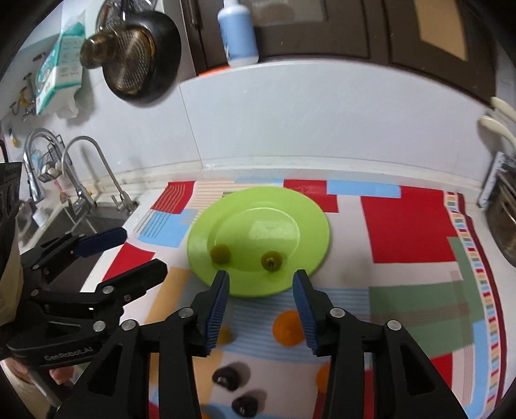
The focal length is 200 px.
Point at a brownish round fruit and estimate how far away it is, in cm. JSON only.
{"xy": [271, 259], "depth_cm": 24.7}
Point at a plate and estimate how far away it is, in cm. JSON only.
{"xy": [255, 221], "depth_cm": 33.3}
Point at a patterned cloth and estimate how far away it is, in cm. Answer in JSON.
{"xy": [405, 256], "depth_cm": 24.1}
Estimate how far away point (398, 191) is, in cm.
32.4
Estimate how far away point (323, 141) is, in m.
0.336
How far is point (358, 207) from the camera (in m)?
0.331
